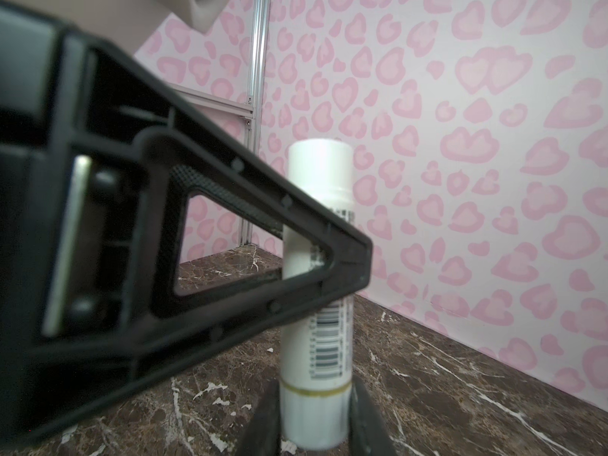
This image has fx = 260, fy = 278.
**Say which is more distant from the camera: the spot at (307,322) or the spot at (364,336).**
spot at (364,336)

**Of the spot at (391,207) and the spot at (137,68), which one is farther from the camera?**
spot at (391,207)

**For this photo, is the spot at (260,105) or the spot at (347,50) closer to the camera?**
spot at (347,50)

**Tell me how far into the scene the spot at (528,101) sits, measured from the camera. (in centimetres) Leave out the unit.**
44.6

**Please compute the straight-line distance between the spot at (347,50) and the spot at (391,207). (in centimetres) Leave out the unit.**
38.2

